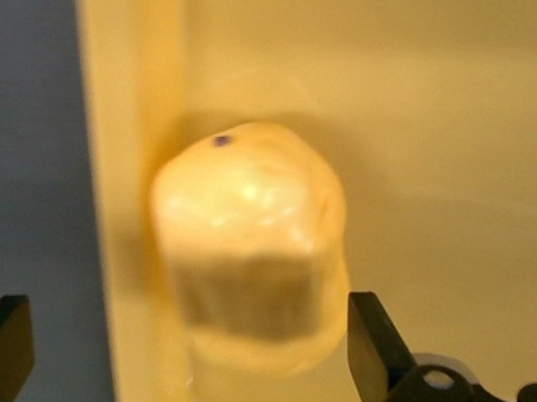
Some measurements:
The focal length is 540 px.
Query: Quick one: gripper-relative move to the tray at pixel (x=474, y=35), all three components? Write numbers in words.
Result: Right nine centimetres / up nine centimetres / forward one centimetre
Query: The yellow-tan potato, left of the hand or right of it?
Result: Right
Query: Say the depth of the yellow-tan potato. Write numbers in words.
Result: Fifteen centimetres
Query: Does pointing the jaws straight at the yellow-tan potato require an upward or a downward shift in the gripper camera image?
Result: Up
